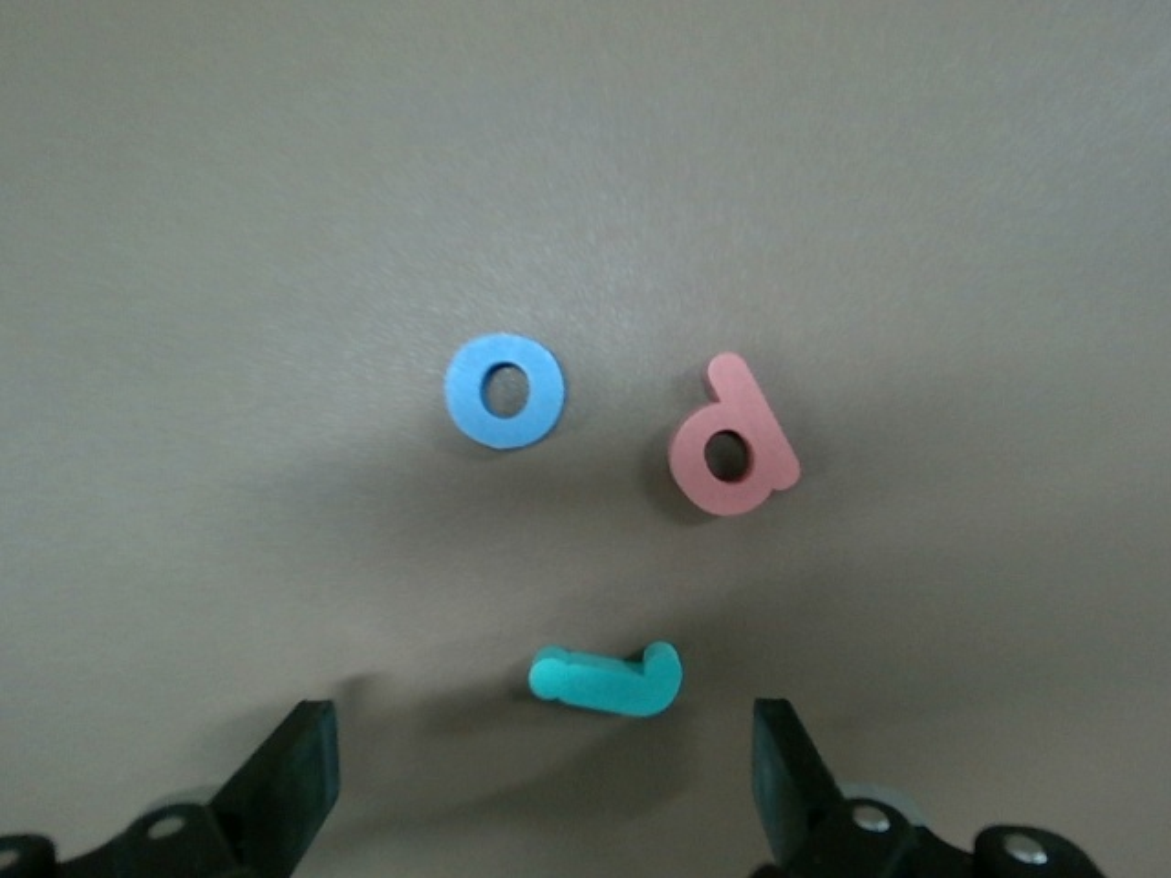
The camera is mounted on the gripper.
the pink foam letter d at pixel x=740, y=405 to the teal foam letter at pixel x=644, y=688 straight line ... 66 millimetres
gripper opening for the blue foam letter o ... 25 millimetres
